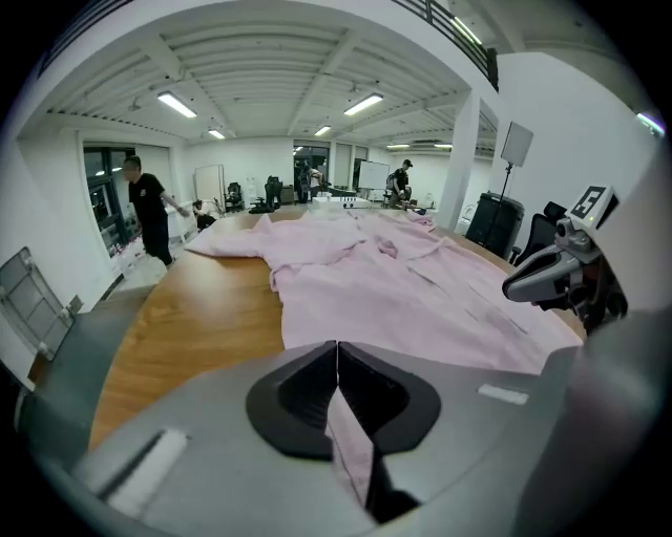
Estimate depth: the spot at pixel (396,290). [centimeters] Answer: about 24.5 cm
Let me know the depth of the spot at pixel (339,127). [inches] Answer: about 169.5 in
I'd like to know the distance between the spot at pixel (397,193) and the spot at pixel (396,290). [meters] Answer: about 4.123 m
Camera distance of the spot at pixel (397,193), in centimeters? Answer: about 362.1 cm
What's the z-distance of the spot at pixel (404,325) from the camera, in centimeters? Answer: about 18.6 cm
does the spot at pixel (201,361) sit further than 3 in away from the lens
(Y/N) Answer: Y
